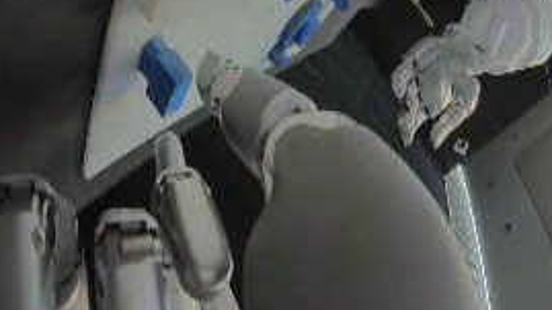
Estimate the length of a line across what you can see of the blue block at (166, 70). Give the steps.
Actual size ≈ 2.1 cm
Opposite edges: (146, 91), (180, 57)
Size in the image = sqrt((180 - 146)^2 + (91 - 57)^2) = 48 px
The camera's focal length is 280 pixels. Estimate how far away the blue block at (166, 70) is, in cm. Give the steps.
Distance = focal length * actual size / size in the image = 280 * 2.1 / 48 = 12.2 cm
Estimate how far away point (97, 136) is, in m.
0.145
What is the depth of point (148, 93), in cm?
12.8
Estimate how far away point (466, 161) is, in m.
2.582
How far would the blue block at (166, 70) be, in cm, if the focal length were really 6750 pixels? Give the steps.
Distance = focal length * actual size / size in the image = 6750 * 2.1 / 48 = 295.3 cm
